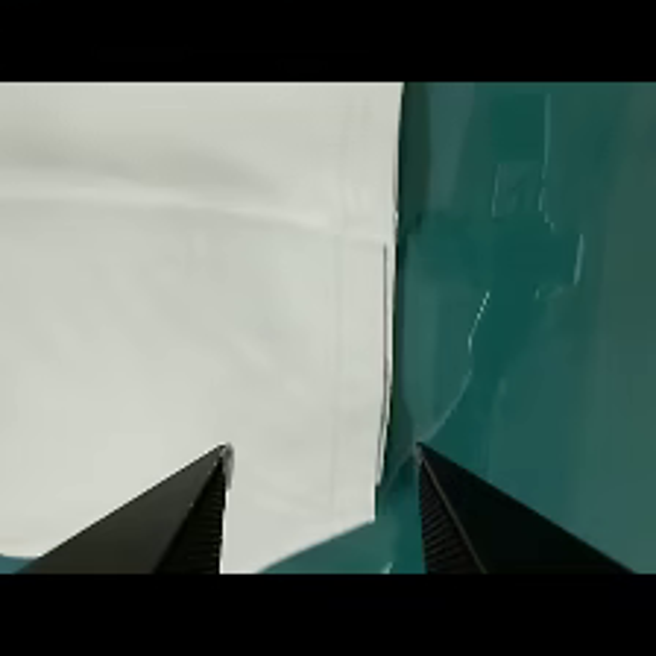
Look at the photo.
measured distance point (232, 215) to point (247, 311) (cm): 4.5
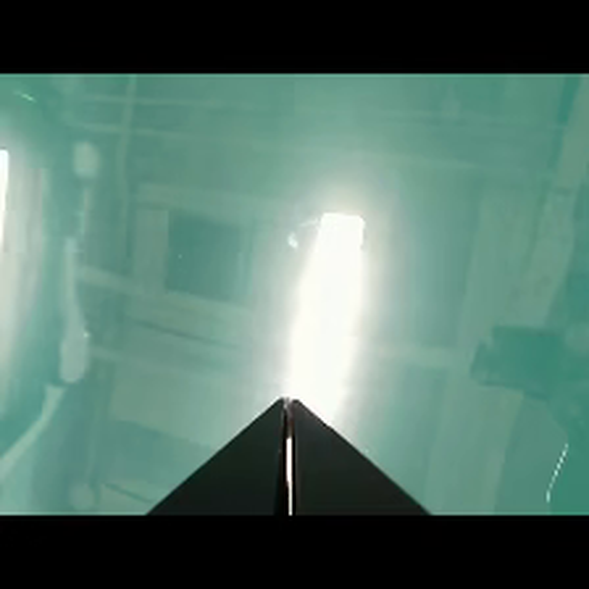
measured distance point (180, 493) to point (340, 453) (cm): 3.7
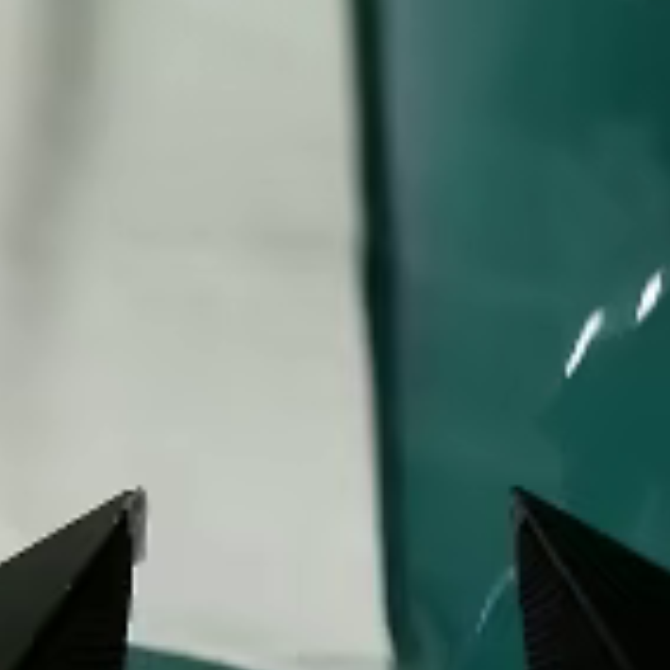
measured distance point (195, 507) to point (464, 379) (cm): 9.3
